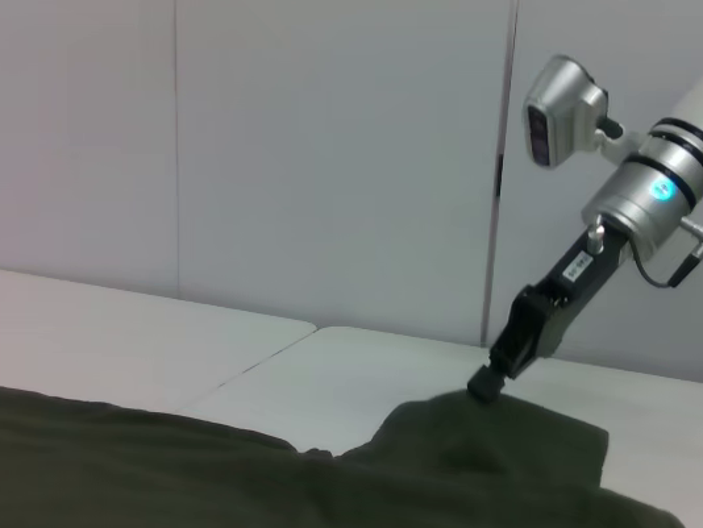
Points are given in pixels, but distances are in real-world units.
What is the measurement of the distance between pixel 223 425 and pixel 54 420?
0.411ft

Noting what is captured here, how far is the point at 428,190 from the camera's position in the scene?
825mm

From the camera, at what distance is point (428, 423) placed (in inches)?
23.44

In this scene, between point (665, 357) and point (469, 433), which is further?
point (665, 357)

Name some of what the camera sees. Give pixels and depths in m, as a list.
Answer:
- sleeve (506, 439): 0.570 m
- grey wall (282, 123): 0.876 m

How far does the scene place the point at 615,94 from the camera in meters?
0.74

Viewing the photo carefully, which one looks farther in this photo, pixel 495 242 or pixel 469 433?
pixel 495 242

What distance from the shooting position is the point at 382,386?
701 millimetres

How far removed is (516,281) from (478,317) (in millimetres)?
57

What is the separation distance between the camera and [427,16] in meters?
0.79

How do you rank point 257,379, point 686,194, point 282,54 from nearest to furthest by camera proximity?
point 686,194
point 257,379
point 282,54

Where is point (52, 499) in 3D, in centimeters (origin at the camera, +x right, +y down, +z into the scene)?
(-17.9, 14.2, 48.6)

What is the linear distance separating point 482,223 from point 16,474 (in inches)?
19.13

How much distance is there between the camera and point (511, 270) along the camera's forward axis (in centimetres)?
80.6

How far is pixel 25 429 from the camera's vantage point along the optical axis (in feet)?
1.90

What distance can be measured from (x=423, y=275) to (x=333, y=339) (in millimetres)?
116

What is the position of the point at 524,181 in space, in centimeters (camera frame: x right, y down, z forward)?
(16.9, -8.1, 78.4)

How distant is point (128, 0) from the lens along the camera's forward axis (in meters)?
0.91
